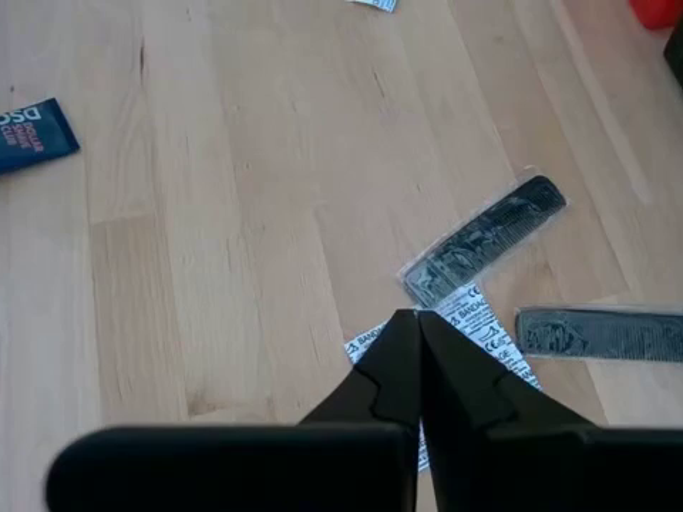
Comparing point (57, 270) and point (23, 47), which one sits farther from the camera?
point (23, 47)

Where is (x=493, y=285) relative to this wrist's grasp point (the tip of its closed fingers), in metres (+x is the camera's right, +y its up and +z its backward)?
(0.078, -0.001, -0.179)

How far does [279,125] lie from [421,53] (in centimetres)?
12.3

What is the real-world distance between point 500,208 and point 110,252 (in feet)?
0.825

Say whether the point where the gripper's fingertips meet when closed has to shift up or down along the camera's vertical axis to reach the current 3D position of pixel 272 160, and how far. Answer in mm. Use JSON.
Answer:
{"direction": "up", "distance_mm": 83}

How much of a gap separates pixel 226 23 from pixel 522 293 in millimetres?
291

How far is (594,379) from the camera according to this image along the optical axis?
269mm

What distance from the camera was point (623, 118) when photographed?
1.070 ft

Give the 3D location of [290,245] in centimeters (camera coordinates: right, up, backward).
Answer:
(-3.1, 0.7, -29.7)

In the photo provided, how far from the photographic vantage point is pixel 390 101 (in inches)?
13.03

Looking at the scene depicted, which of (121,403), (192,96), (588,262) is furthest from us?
(192,96)

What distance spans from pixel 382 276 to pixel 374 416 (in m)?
0.230

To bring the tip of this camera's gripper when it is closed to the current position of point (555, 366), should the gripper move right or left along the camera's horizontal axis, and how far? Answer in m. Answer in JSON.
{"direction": "right", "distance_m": 0.111}

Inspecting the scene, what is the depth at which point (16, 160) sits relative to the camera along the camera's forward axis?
0.307m

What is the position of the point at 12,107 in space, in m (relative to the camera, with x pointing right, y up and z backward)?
(-0.224, 0.102, -0.330)

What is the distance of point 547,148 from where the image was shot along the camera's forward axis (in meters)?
0.318

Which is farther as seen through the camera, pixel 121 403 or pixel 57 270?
pixel 57 270

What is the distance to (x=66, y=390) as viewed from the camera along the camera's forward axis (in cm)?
27.1

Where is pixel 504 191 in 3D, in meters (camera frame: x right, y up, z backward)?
(0.111, 0.044, -0.308)

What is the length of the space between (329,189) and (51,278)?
0.177 meters

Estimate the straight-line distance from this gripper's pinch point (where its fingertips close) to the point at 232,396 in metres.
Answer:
0.190

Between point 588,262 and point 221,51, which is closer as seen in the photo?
point 588,262

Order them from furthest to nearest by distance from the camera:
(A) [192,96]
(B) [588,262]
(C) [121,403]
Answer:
1. (A) [192,96]
2. (B) [588,262]
3. (C) [121,403]

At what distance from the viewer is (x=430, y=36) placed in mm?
350

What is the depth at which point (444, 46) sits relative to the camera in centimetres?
34.7

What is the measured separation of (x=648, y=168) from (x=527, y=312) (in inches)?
5.72

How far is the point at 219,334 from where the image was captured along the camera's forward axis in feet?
0.918
